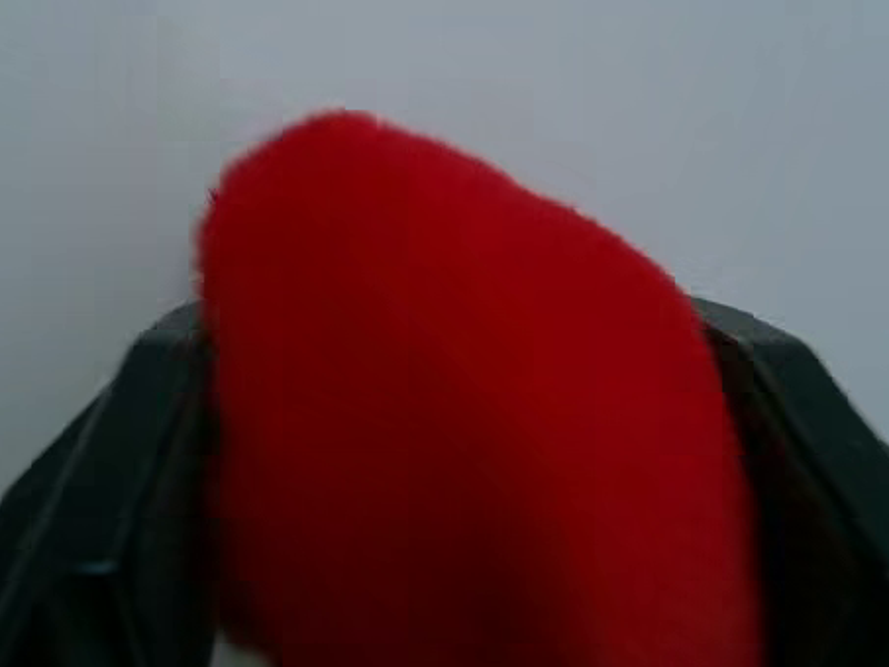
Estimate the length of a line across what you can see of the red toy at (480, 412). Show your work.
Physical size ≈ 4.5 cm
Edges: (222, 427), (724, 399)
Size in pixels = √((724 − 222)² + (427 − 399)²) = 503 px
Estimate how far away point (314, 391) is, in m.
0.066
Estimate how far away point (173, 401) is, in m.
0.065
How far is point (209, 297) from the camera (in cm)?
7.5
